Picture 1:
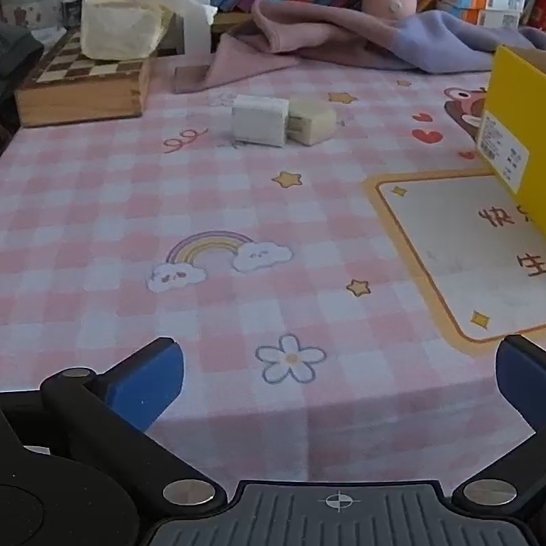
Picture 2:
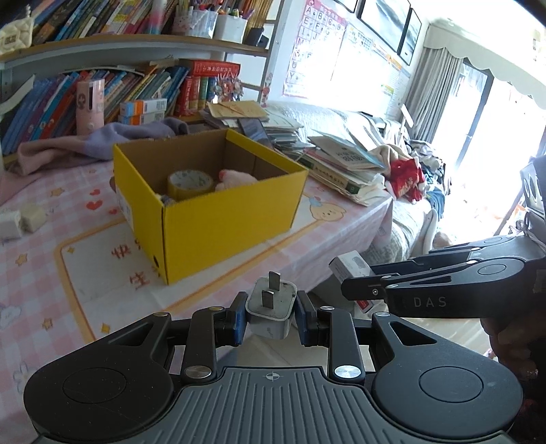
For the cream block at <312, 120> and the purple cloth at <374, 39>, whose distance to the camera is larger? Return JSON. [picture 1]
{"value": "purple cloth"}
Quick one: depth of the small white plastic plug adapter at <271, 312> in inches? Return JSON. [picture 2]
{"value_in": 5.0}
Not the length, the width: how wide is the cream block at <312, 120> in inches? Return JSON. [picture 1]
{"value_in": 2.0}
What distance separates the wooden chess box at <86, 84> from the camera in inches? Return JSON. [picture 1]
{"value_in": 19.7}
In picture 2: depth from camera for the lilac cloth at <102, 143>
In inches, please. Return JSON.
{"value_in": 19.4}
